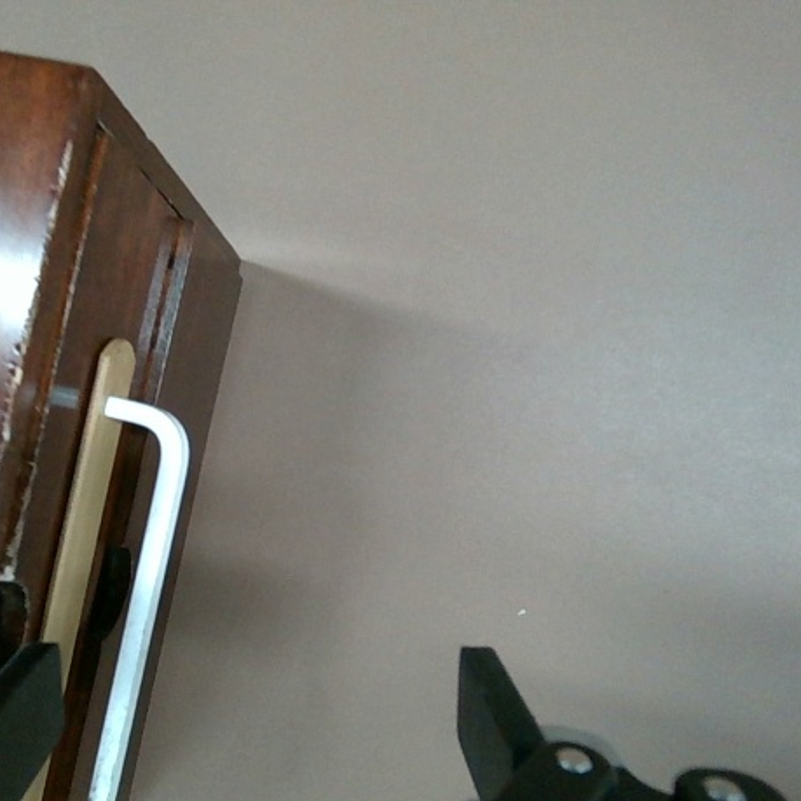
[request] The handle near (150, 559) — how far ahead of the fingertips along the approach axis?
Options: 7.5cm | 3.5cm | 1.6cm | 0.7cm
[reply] 7.5cm
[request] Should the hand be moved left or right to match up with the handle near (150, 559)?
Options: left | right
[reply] left
